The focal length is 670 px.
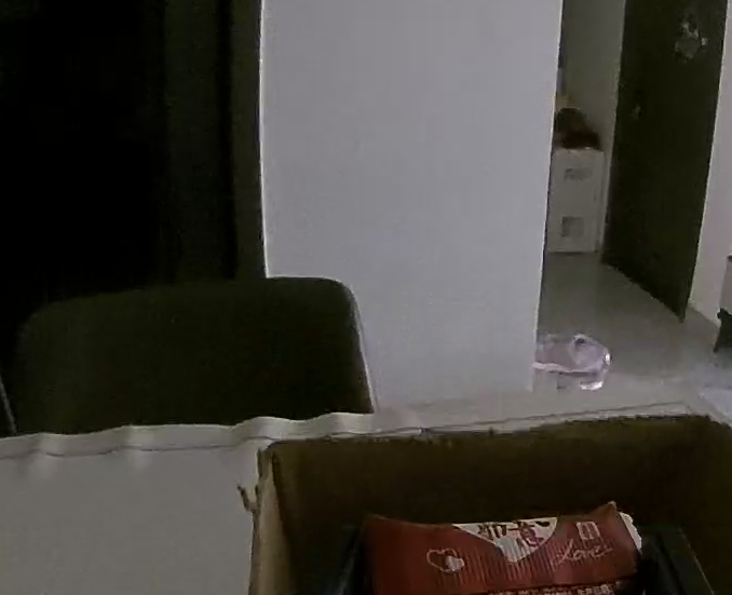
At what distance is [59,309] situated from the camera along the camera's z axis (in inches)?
24.76

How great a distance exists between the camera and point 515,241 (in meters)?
1.401

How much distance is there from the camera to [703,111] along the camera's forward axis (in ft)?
8.118

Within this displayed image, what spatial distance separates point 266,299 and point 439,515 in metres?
0.381

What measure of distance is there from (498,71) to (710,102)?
1650 millimetres

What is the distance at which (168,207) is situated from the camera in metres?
1.450

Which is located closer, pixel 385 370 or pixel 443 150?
pixel 443 150

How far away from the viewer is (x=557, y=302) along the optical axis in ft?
9.456

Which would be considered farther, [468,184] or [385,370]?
[385,370]

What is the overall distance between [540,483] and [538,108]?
1.135 meters

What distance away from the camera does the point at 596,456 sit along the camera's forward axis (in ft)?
1.010

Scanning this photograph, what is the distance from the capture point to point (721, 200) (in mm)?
2351

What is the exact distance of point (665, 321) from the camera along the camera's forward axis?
105.00 inches

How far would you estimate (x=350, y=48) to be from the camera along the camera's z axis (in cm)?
122.2

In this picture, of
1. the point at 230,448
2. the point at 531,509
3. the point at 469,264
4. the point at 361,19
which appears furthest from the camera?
the point at 469,264

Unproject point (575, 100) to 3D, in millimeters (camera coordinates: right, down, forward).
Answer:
(1191, -1189, 3677)

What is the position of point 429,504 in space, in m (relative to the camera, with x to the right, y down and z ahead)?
(0.029, 0.100, 0.311)

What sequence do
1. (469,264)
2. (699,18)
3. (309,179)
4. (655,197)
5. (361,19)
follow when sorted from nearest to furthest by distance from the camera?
(361,19), (309,179), (469,264), (699,18), (655,197)

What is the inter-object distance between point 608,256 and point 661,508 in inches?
129.72

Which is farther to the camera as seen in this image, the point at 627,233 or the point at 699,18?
the point at 627,233

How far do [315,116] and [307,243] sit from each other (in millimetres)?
257

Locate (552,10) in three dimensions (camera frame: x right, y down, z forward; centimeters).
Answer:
(35.0, -59.5, 123.0)

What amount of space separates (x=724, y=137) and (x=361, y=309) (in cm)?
179.5
